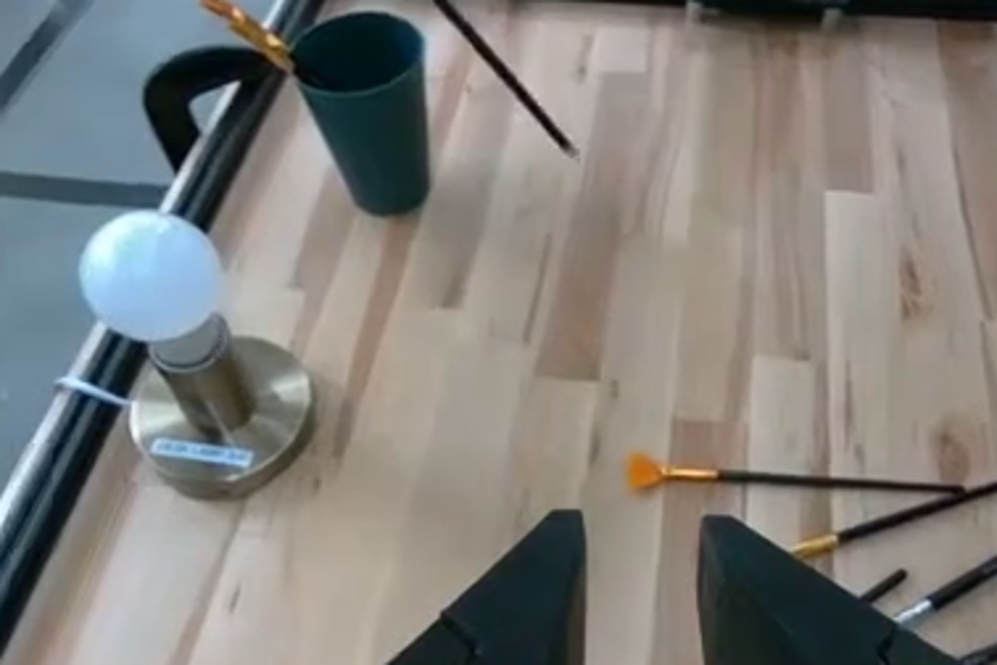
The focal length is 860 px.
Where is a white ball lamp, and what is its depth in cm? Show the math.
Location: (222, 412)
Edge pixels: (95, 234), (270, 476)
Apparent span = sqrt((270 - 95)^2 + (476 - 234)^2) = 299 px
Physical span ≈ 15.1 cm
Depth = focal length * physical span / apparent span = 860 * 15.1 / 299 = 43.4 cm
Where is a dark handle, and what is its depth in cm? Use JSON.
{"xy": [209, 67], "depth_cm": 60.6}
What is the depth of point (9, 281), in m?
1.710
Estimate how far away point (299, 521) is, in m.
0.455
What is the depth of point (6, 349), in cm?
161.3
